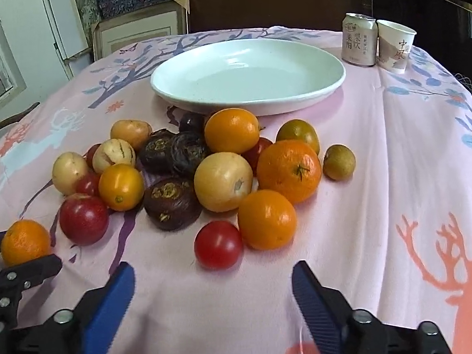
Can you estimate how wide the red tomato at (218, 244) actually is?
[A] 5.2cm [B] 1.6cm [C] 2.9cm [D] 0.9cm

[C]

Okay, the drink can at (359, 38) versus the red tomato at (218, 244): which one's closer to the camera?
[A] the drink can [B] the red tomato

[B]

How far off is the paper cup at (396, 46) from whoever took this picture?
[A] 28.1cm [B] 16.0cm

[A]

